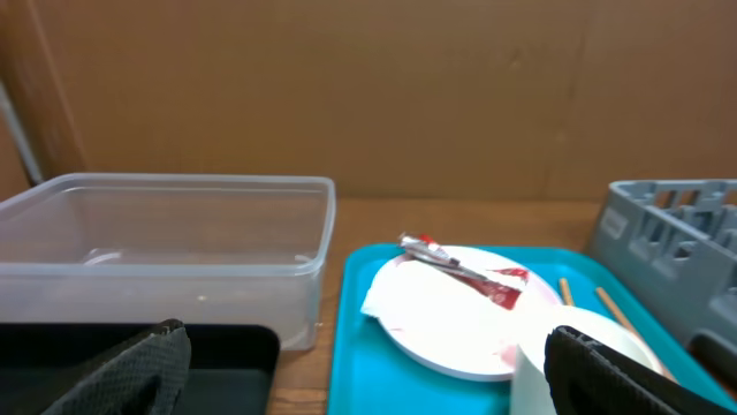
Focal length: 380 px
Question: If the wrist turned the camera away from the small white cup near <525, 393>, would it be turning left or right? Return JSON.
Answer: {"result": "left"}

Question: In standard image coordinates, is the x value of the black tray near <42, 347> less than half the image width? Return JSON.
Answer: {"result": "yes"}

